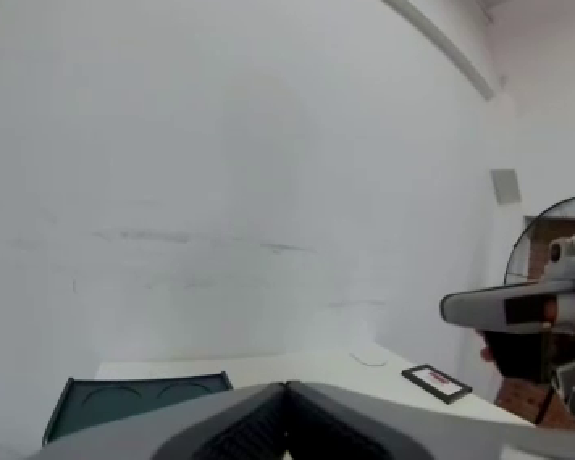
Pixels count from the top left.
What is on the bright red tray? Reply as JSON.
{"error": "The tray is dark green, not bright red", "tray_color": "dark green", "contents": "nothing visible"}
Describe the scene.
A white table stands against a scuffed white wall, with a dark green tray on the left and a small black-framed item on the right. Part of the camera's own gripper shows along the bottom edge. Other grey and black equipment, which looks like part of a robot, comes in from the right in front of some brickwork.
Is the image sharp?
No, the image is somewhat soft and blurry, with little fine detail.
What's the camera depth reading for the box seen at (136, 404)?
231 mm.
